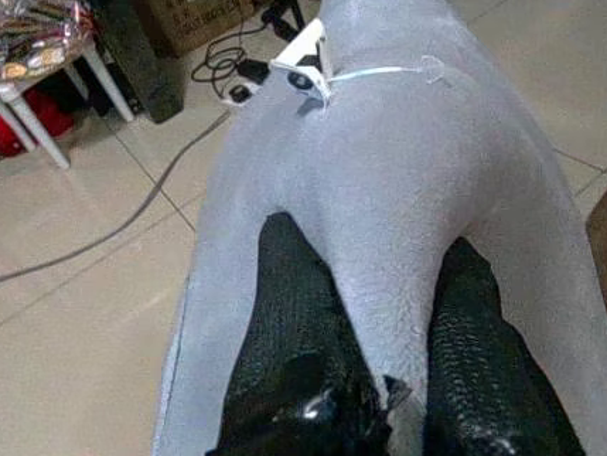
As for the spot at (261, 187) and the spot at (347, 271), the farther away is the spot at (261, 187).
Looking at the spot at (327, 299) and the spot at (409, 81), the camera sits closer to the spot at (327, 299).
Of the spot at (68, 309) and the spot at (133, 115), the camera is farther from the spot at (133, 115).
From the lens, the spot at (20, 108) is about 1.274 meters away.
Measured in 3D, the distance from the spot at (261, 187) to the spot at (133, 115) is 1.441 meters.
The spot at (347, 271) and the spot at (20, 108) sit about 1.388 meters from each other.
A string stretched from the spot at (409, 81) to the spot at (68, 309) would measure 1.057 meters.
